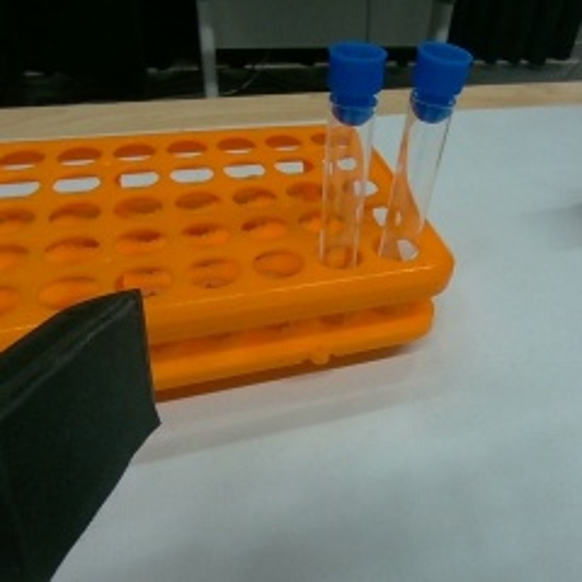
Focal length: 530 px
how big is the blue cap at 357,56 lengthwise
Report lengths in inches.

approx. 0.9 inches

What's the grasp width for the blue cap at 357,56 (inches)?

approx. 0.6 inches

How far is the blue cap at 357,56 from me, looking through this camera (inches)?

approx. 5.9 inches

